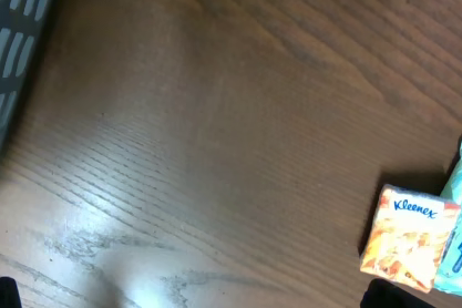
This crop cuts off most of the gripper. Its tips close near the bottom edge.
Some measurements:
| the small packet at x=416, y=216 axial distance ahead of gripper | 16.6 centimeters. |
| L/R offset from the gripper to the small packet at x=416, y=216 | Right 17.9 centimeters. |
